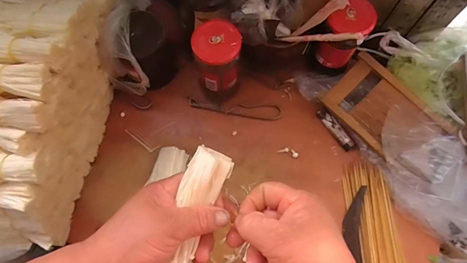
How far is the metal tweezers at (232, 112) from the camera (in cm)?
53.9
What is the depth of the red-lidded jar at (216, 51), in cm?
48.6
